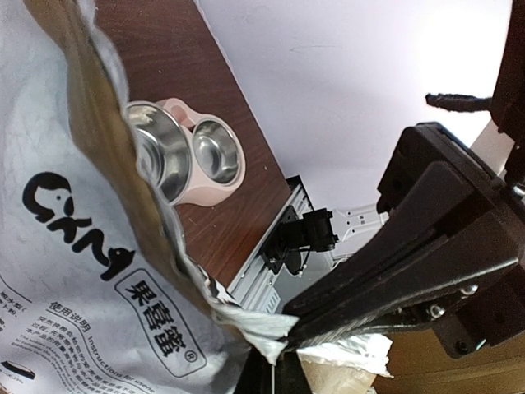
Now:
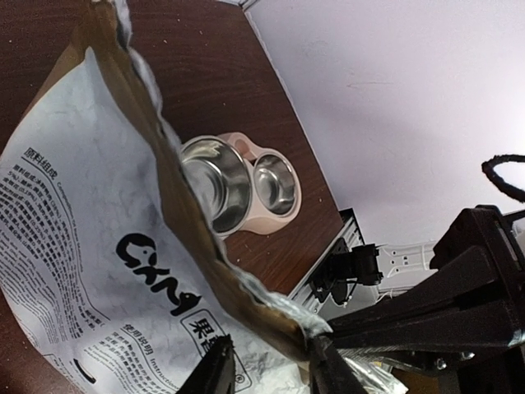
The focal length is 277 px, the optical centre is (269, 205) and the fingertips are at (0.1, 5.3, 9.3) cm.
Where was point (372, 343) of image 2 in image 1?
[355, 315]
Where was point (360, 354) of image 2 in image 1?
[342, 333]
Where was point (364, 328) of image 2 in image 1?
[338, 299]
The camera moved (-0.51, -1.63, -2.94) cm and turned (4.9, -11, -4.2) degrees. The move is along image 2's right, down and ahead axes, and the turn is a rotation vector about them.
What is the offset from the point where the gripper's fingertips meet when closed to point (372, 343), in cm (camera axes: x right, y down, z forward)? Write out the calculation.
Match in image 1: (355, 315)
Lens distortion: too large to triangulate
Depth by eye ≈ 9.2 cm
Right of the camera ≈ 3.9 cm
Down from the camera ≈ 5.3 cm
Offset = (right, down, depth) − fingertips = (3.9, 5.3, 9.2) − (0.1, 5.3, 9.3) = (3.8, 0.0, -0.1) cm
Between the fingers? maybe
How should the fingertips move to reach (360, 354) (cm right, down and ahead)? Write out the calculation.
Match in image 1: (342, 333)
Lens distortion: too large to triangulate
Depth by eye ≈ 10.3 cm
Right of the camera ≈ 3.9 cm
Down from the camera ≈ 6.4 cm
Offset = (right, down, depth) − fingertips = (3.9, 6.4, 10.3) − (0.1, 5.3, 9.3) = (3.8, 1.1, 1.0) cm
Between the fingers? maybe
